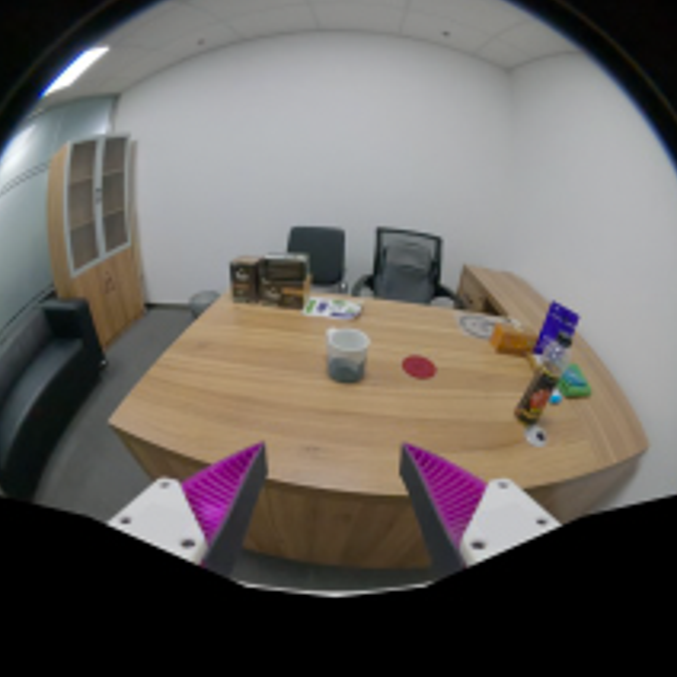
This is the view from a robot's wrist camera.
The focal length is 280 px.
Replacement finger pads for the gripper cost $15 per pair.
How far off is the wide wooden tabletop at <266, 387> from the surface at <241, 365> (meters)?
Somewhere around 0.11 m.
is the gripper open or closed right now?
Open, jaws apart
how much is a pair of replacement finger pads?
A pair costs $15.
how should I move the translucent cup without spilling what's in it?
Grip gently, keep it upright
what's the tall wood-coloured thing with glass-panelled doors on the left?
It's a cabinet with glass doors on its upper half.
